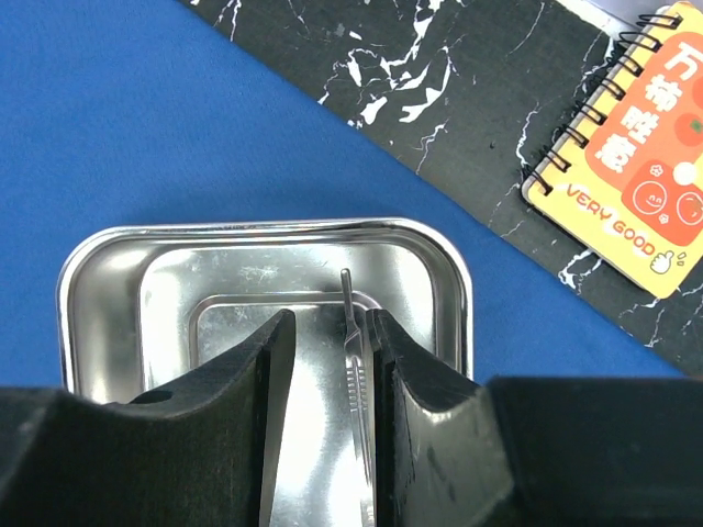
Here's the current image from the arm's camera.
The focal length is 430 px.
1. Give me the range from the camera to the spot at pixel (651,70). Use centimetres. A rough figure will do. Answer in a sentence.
That's 18 centimeters.
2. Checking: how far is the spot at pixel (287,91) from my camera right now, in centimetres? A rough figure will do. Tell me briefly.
Estimated at 20 centimeters.
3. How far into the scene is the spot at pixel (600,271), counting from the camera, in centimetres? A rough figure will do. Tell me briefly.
About 20 centimeters from the camera.
